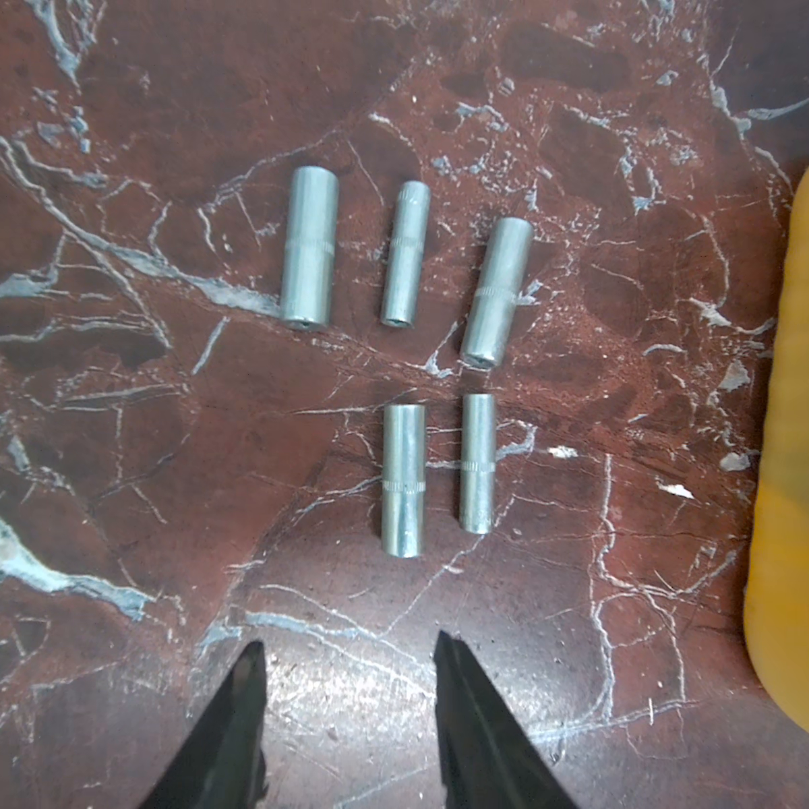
**Question:** What lateral correction lines the TCP up with the short socket at [311, 214]? (in centimetres) Leave out the unit. Count right as positive.
**Answer:** -1.4

**Question:** you need to point at the short socket at [311, 214] - up or down in your camera picture?
**Answer:** up

**Question:** How far must the jaws travel forward to reach the level of the short socket at [311, 214]? (in centimetres) Leave out the unit.
**Answer:** 9.6

